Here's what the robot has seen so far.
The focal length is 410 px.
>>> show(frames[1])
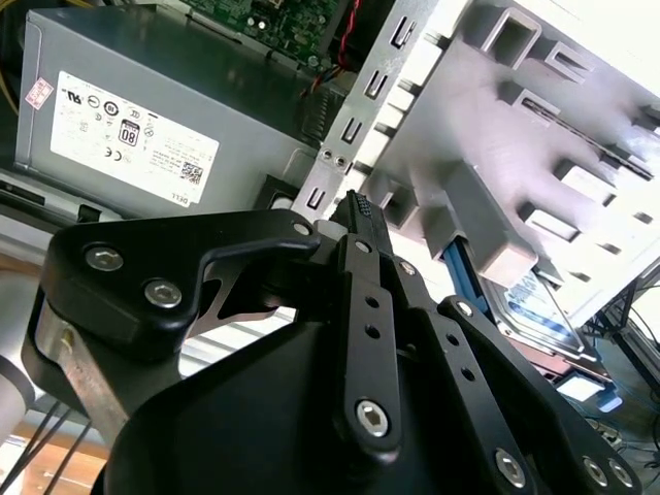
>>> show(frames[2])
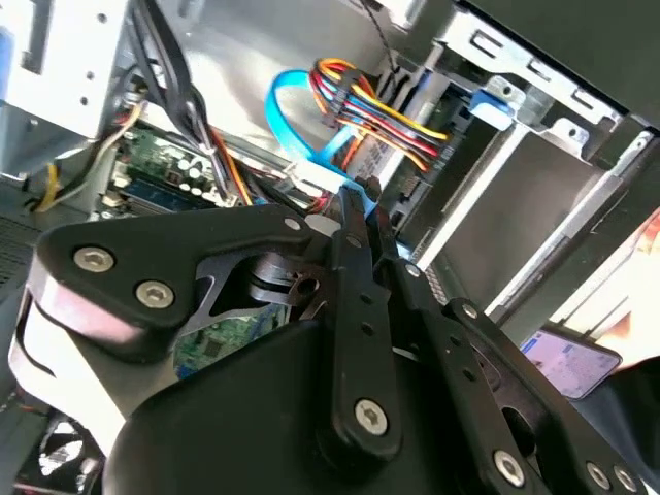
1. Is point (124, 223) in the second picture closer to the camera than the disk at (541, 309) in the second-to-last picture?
yep
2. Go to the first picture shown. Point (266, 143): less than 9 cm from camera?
nope
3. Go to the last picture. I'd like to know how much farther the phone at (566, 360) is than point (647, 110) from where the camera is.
30.6 cm
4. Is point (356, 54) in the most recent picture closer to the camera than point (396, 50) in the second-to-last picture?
nope
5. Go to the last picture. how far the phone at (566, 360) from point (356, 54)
40.1 cm
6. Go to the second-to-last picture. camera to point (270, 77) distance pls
27.3 cm
